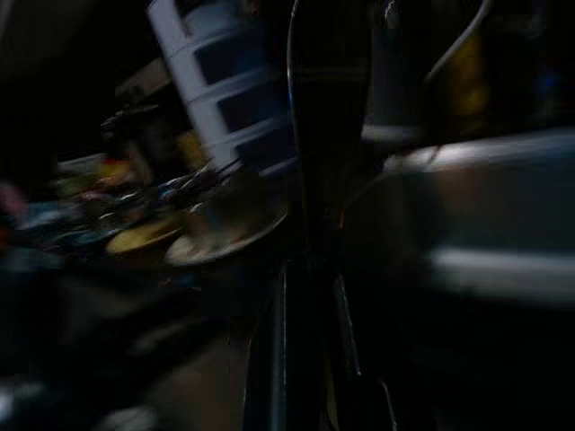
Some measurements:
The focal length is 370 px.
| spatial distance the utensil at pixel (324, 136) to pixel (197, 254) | 41.8cm |
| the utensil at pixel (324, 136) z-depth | 8.6cm |
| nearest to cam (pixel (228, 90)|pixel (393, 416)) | Pixel (393, 416) |
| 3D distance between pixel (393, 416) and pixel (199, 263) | 41.4cm |
